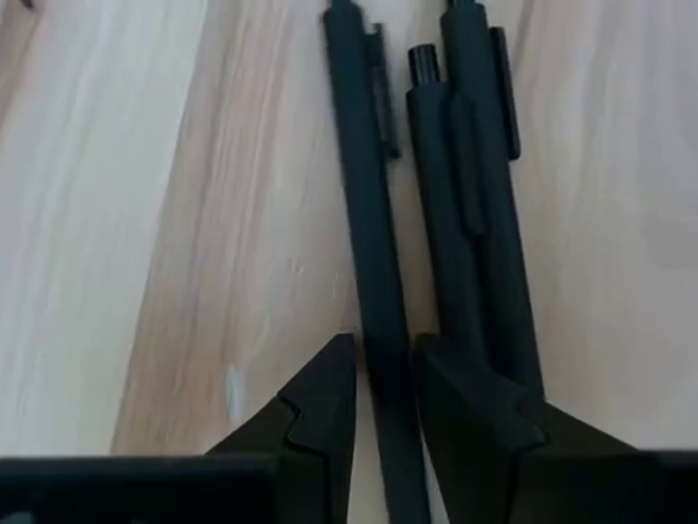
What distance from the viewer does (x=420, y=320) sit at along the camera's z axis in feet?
0.31

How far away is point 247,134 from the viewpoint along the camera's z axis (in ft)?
0.30

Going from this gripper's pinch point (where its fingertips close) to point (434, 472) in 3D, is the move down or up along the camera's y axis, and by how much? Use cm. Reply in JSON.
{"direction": "down", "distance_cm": 2.4}

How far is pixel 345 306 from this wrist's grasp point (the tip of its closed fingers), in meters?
0.02

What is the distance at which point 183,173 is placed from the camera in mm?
92

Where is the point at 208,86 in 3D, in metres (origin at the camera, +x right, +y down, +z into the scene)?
(-0.027, -0.034, 0.091)

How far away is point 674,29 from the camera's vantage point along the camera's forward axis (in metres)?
0.09

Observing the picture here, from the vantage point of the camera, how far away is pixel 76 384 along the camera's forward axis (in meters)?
0.10

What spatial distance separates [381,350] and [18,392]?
0.08 metres

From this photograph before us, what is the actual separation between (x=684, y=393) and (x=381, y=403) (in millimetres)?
60

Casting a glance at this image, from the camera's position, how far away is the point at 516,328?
0.296 ft

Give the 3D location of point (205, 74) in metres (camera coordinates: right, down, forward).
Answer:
(-0.028, -0.037, 0.091)

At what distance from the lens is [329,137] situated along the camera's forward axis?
9.2cm

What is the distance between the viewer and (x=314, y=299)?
0.305ft

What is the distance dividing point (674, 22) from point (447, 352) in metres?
0.08

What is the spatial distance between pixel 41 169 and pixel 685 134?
128 mm

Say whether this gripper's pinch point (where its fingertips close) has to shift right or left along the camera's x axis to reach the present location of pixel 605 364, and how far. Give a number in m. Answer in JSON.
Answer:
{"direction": "right", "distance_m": 0.044}

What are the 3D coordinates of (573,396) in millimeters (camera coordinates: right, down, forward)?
(45, 27, 94)

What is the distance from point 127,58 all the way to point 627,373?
11.9 cm

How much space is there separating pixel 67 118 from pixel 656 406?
0.13 meters

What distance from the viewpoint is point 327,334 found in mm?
93

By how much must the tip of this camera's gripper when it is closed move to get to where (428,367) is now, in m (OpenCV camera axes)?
(0.008, 0.000, -0.020)
